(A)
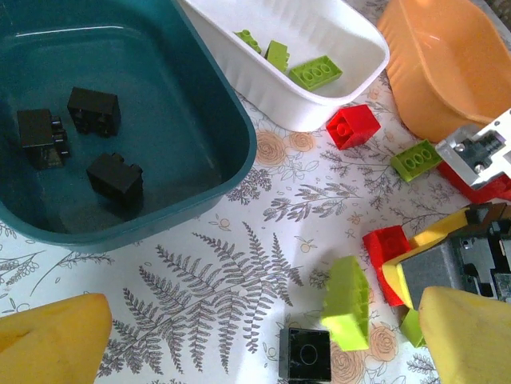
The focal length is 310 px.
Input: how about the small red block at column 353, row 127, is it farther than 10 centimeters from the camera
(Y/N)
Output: Y
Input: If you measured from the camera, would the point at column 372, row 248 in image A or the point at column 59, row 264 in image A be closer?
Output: Pretty sure it's the point at column 59, row 264 in image A.
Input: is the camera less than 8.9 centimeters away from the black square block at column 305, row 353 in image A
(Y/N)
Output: N
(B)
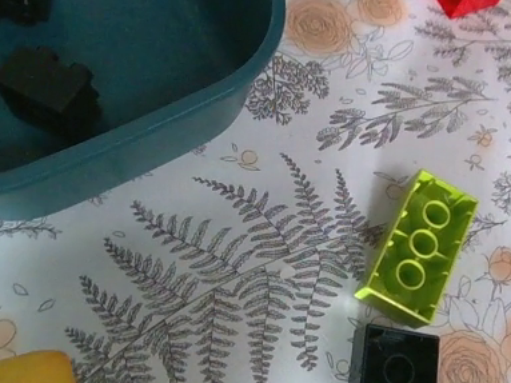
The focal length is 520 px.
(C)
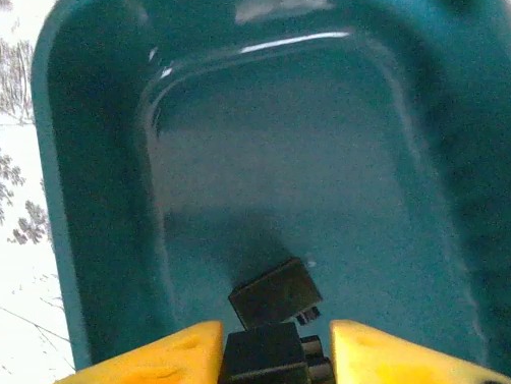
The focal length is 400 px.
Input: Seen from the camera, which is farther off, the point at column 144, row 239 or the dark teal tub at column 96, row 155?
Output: The point at column 144, row 239.
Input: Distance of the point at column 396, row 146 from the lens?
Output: 19.0 centimeters.
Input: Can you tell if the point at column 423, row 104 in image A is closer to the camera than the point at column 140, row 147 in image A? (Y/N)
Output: N
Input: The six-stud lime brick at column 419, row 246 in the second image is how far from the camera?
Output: Depth: 22.9 centimeters.
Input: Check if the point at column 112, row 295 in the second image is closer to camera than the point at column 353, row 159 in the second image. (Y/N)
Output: Y
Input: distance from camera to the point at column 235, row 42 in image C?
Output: Close to 19.1 centimeters.
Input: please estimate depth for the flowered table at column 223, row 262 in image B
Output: Looks like 23.2 centimeters.
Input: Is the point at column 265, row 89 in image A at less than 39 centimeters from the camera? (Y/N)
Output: Y
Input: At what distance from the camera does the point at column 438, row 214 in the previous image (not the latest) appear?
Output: Roughly 23.1 centimeters from the viewpoint.
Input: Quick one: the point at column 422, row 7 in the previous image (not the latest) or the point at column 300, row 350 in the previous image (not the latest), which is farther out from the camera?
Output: It would be the point at column 422, row 7 in the previous image (not the latest).
